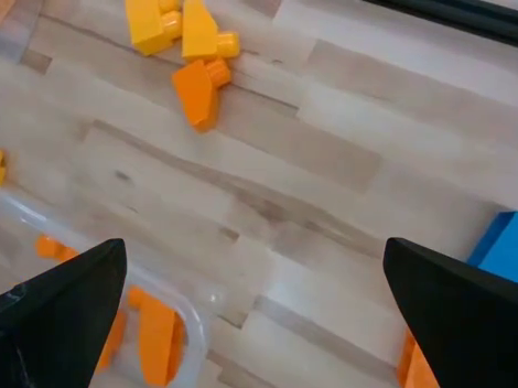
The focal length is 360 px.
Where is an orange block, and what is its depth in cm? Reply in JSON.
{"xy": [201, 78], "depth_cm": 36.8}
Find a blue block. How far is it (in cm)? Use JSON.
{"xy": [514, 249], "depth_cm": 28.7}
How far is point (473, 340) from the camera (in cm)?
7.5
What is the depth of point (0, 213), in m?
0.453
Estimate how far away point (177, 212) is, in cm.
39.5
